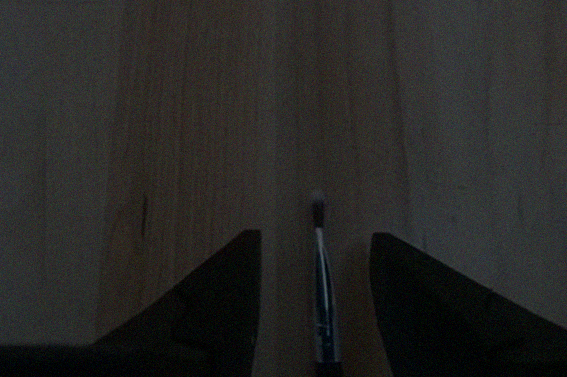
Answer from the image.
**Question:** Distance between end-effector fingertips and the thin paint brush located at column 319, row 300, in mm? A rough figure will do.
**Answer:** 14 millimetres.

